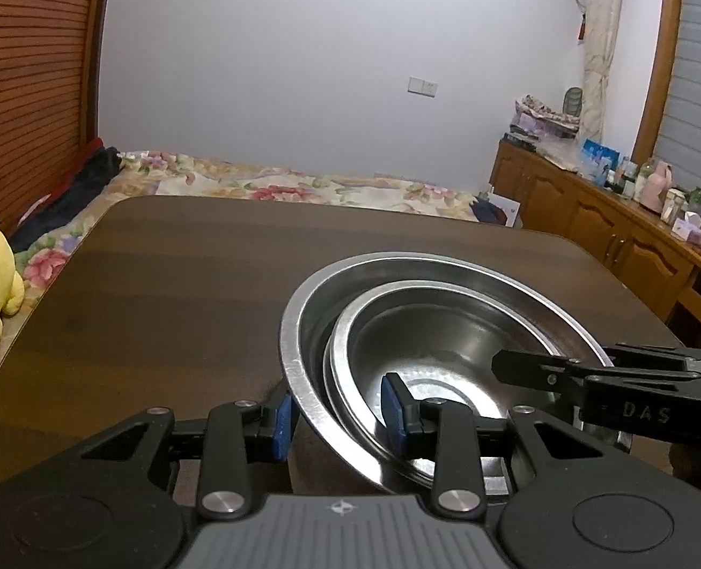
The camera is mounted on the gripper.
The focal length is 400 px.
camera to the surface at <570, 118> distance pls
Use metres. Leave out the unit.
1.99

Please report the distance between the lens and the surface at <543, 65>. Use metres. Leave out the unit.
2.08

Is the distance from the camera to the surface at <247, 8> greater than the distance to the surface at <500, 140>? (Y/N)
N

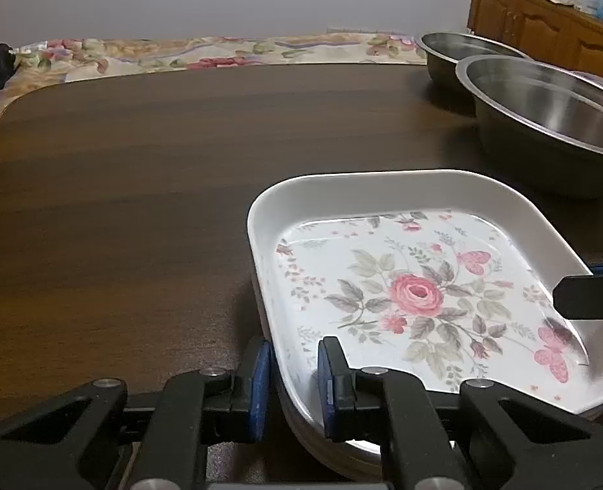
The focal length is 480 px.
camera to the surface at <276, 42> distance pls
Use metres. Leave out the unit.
1.46

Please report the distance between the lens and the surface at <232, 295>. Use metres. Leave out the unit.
0.22

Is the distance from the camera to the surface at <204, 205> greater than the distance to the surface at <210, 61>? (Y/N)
N

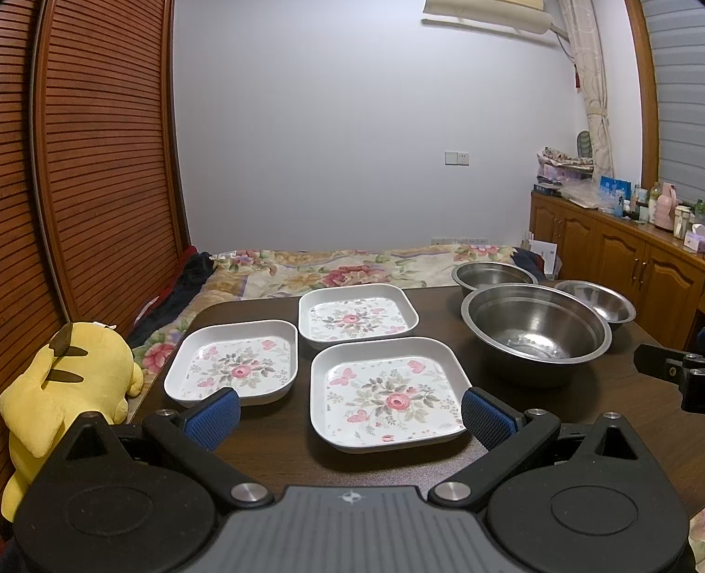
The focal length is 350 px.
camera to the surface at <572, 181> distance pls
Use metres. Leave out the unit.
1.81

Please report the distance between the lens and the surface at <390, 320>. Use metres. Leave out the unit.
0.47

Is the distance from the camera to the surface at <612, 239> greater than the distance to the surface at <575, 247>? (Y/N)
N

